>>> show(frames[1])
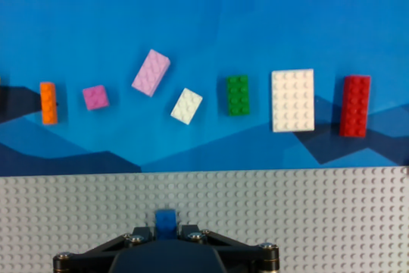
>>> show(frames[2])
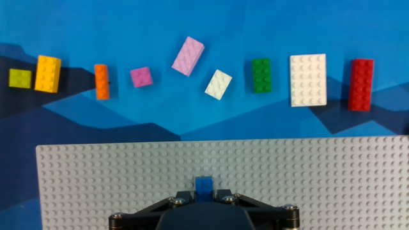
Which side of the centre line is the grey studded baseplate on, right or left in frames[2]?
right
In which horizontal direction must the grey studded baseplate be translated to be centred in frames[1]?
left
